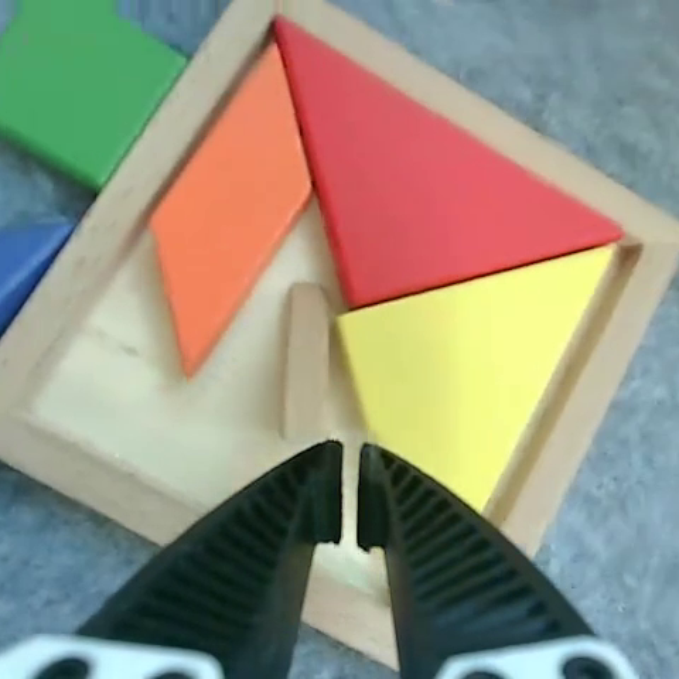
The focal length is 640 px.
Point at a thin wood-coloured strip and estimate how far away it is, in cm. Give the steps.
Pixel: (302, 360)
Edge pixels: (304, 441), (310, 284)
Apparent size = √((310 − 304)² + (441 − 284)²) = 157 px
Physical size ≈ 3.6 cm
Depth = focal length × physical size / apparent size = 640 × 3.6 / 157 = 14.7 cm
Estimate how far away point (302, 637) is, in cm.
14.0
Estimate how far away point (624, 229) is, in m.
0.154
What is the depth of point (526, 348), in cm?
14.7
